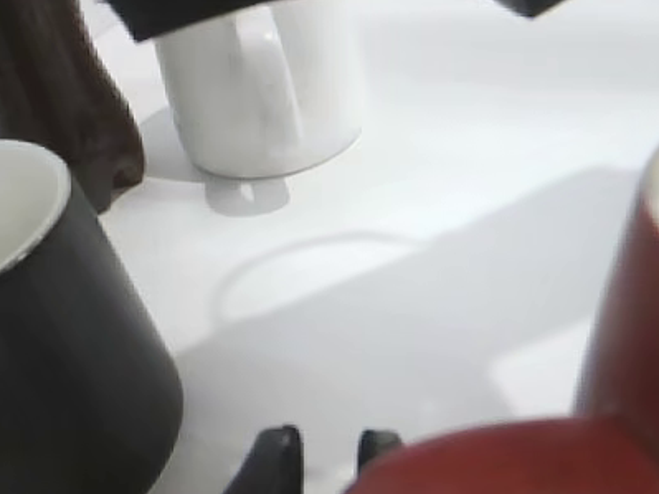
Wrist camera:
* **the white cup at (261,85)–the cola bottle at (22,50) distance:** 94 mm
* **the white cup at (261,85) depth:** 317 mm
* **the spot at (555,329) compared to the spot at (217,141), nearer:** The spot at (555,329)
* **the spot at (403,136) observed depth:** 363 mm
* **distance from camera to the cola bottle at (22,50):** 316 mm
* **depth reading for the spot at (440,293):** 274 mm
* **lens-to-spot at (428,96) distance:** 388 mm
